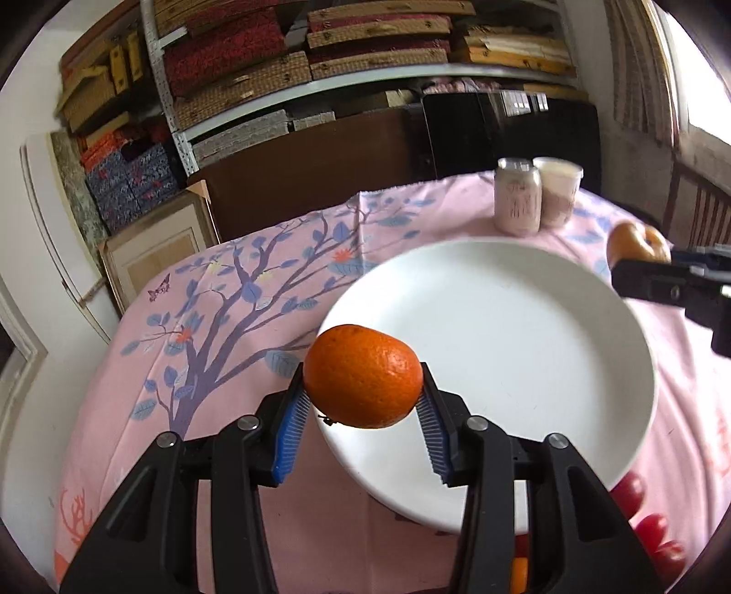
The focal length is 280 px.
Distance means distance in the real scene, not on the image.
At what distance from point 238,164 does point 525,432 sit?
3.635ft

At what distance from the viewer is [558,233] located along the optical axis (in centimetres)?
29.6

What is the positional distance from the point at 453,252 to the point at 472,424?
0.716ft

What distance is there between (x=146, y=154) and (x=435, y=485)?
1.391 m

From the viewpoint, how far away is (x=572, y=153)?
87.4cm

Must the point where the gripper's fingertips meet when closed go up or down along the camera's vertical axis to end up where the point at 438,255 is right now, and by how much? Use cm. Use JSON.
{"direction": "up", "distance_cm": 7.9}

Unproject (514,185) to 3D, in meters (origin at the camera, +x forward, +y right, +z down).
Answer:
(0.275, 0.179, -0.135)

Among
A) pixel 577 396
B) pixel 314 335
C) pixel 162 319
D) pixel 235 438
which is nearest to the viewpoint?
pixel 235 438

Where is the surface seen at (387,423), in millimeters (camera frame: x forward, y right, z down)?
(93, 9, 43)

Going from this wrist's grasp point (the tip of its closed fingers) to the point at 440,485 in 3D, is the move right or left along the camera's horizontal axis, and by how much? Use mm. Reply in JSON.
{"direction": "right", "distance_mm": 43}

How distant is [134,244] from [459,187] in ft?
4.006

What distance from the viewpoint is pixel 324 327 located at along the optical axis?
0.686ft

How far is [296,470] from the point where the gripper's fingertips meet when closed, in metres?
0.092

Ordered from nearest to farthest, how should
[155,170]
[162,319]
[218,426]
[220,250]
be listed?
[218,426]
[162,319]
[220,250]
[155,170]

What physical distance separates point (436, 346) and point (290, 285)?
0.647 ft

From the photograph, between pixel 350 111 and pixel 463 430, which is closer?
pixel 463 430

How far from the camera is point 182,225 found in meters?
0.904

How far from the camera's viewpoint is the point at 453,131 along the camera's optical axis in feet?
2.754

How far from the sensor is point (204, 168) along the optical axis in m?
0.870

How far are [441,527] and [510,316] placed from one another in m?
0.175

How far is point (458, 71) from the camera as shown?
794 mm

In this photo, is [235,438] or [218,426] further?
[218,426]

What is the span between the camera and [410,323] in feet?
0.762

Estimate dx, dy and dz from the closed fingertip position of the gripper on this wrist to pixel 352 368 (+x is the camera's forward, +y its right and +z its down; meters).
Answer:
(-0.042, -0.003, -0.013)

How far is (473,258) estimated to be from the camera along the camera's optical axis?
10.28 inches

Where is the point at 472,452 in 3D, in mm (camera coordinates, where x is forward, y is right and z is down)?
(67, 31, 43)
